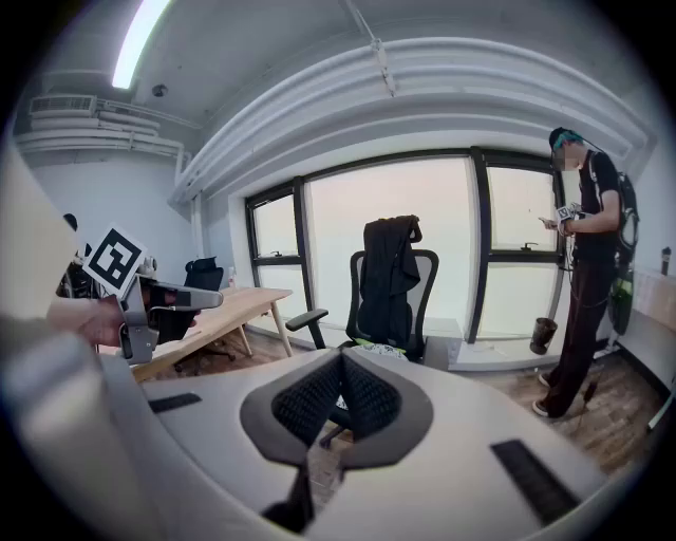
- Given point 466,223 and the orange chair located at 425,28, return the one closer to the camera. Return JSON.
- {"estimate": null}
